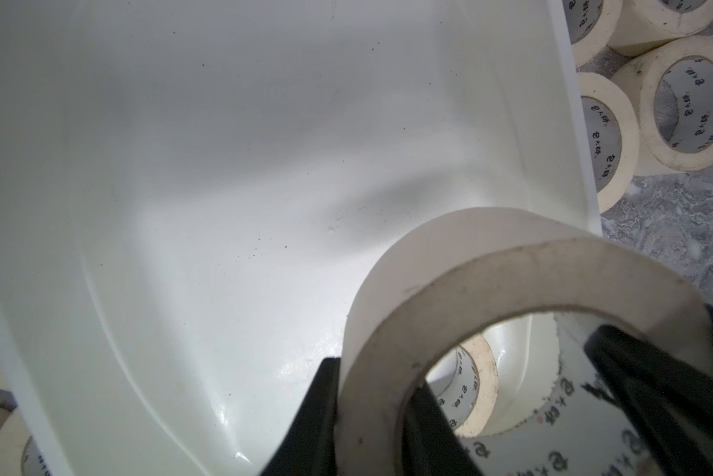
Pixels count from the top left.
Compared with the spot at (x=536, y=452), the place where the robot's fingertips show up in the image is higher.
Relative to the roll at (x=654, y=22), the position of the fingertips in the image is lower.
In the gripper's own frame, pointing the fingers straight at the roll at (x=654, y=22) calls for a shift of 0.24 m to the right and 0.13 m up.
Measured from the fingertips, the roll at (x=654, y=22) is 0.35 m away.
